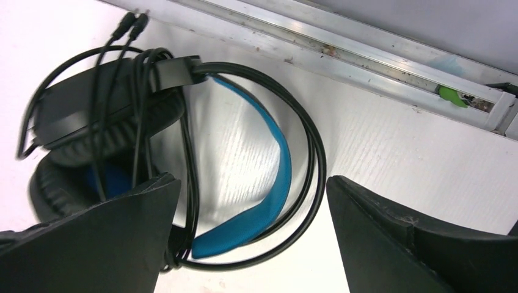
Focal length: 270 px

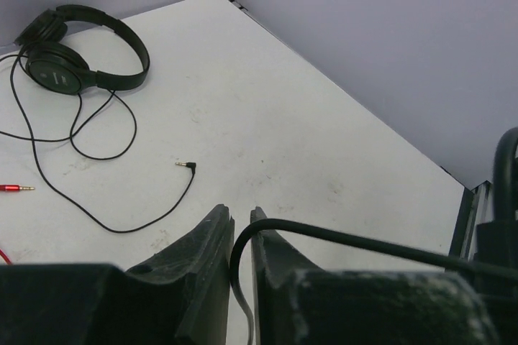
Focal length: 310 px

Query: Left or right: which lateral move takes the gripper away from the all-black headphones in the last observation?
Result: right
